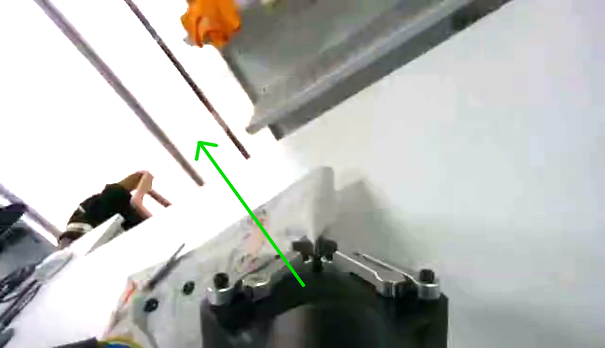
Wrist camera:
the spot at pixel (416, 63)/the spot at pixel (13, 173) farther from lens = The spot at pixel (13, 173)
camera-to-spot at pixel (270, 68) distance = 56.3 inches
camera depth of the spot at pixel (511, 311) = 6.6 inches
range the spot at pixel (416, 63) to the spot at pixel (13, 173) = 102.8 inches
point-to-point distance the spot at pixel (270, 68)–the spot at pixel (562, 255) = 55.4 inches
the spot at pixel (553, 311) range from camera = 6.1 inches
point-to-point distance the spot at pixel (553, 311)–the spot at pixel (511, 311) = 0.7 inches
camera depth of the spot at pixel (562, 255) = 6.8 inches
